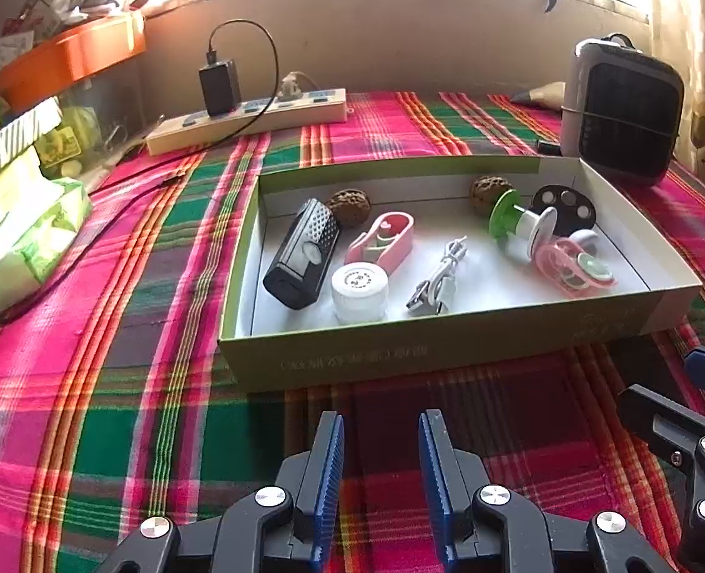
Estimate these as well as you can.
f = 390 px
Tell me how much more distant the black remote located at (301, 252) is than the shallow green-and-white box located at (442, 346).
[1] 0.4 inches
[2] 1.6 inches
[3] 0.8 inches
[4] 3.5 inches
2
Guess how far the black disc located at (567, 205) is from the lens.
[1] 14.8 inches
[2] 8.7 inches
2
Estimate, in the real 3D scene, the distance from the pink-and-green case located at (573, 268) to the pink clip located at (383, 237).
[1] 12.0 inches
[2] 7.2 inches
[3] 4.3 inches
3
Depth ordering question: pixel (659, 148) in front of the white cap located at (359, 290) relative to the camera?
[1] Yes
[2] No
2
